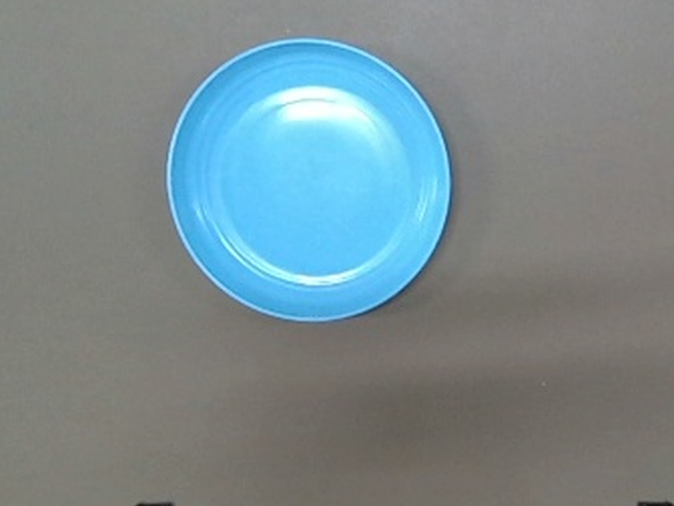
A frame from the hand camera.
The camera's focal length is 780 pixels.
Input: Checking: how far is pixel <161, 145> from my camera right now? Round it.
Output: Roughly 0.59 metres.
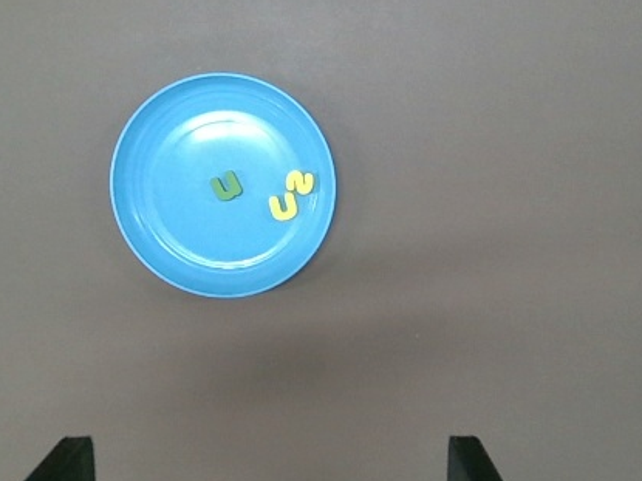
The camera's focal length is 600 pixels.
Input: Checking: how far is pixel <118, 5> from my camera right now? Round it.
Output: Roughly 0.52 metres.
